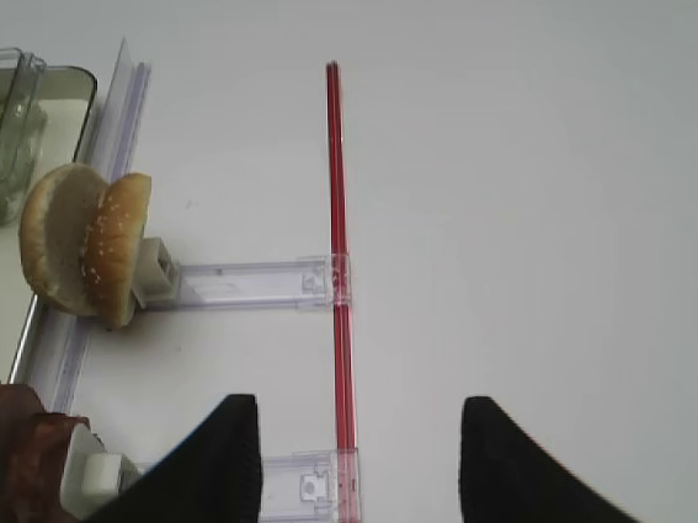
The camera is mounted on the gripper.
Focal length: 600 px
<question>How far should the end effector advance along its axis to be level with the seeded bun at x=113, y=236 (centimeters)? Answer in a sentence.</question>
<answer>The along-axis distance from the fingertips to the seeded bun at x=113, y=236 works out to 20.8cm.</answer>
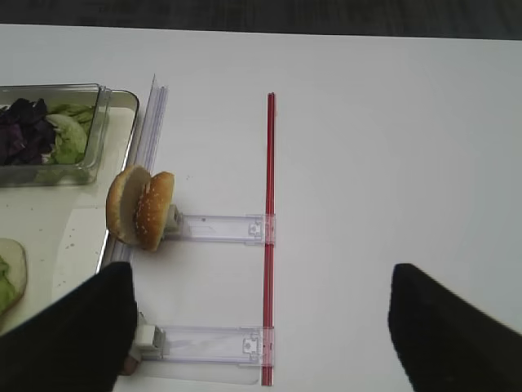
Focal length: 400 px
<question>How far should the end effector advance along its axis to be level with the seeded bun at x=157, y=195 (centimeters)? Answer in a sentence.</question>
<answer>The along-axis distance from the fingertips to the seeded bun at x=157, y=195 works out to 28.0cm.</answer>
